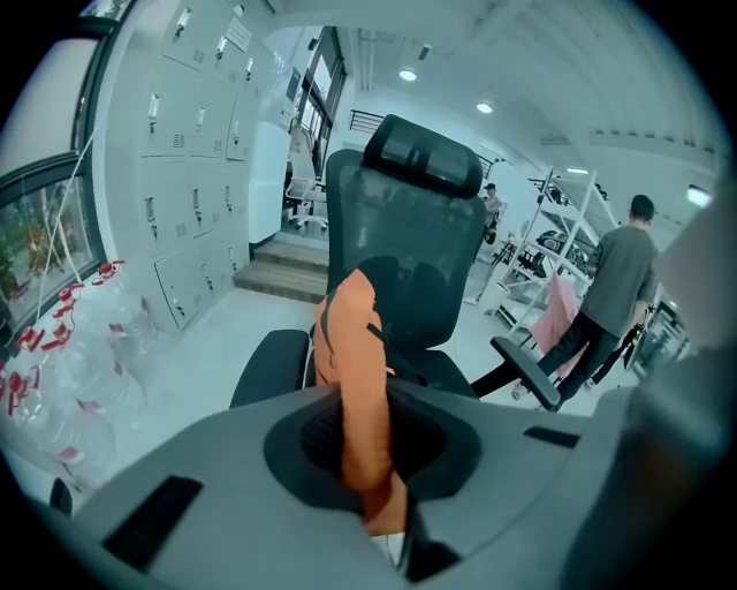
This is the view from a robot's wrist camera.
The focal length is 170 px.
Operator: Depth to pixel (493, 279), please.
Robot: 189.3 centimeters
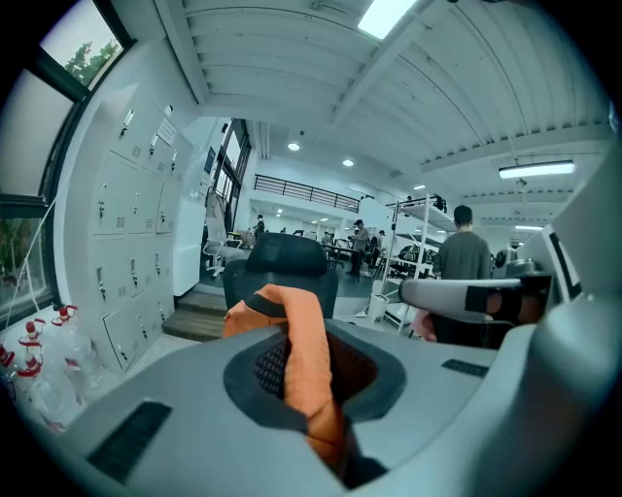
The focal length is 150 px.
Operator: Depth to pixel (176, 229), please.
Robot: 112.3 centimeters
